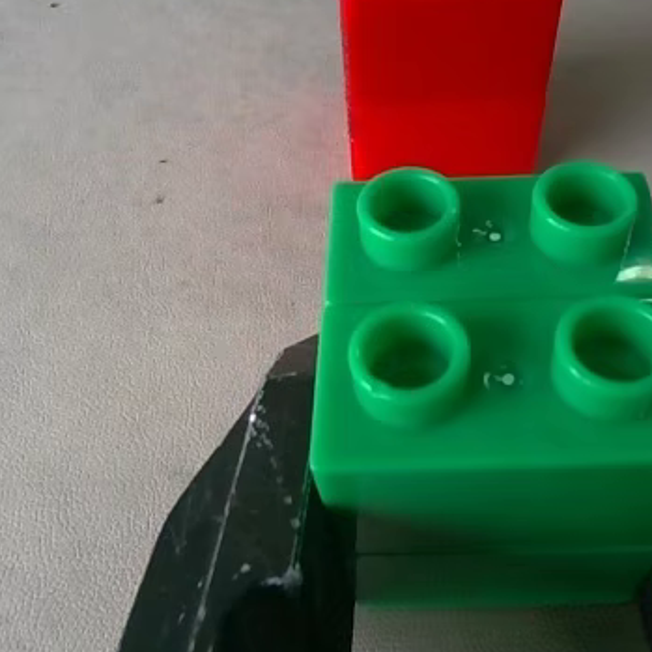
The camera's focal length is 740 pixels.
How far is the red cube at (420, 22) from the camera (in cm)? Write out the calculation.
True size ≈ 3.2 cm
Opposite edges: (340, 25), (559, 17)
Size in pixels = √((559 - 340)² + (25 - 17)²) = 219 px
Distance from the camera = focal length × true size / size in pixels = 740 × 3.2 / 219 = 10.8 cm
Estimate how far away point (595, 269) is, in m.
0.073
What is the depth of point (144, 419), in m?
0.106
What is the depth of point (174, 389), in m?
0.109
